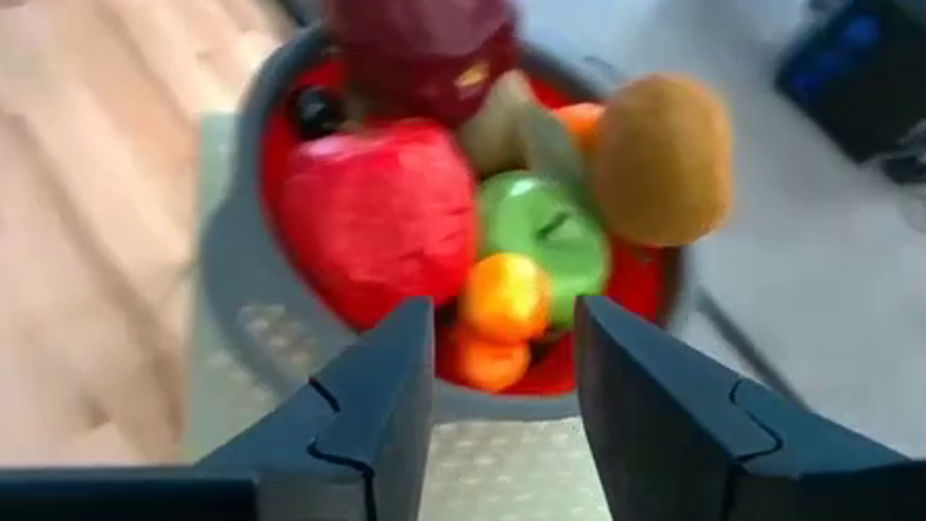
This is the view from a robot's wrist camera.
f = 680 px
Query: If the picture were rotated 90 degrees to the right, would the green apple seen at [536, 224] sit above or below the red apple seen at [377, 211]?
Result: Below.
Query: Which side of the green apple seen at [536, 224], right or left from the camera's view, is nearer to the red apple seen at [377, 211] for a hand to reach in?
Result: Left.
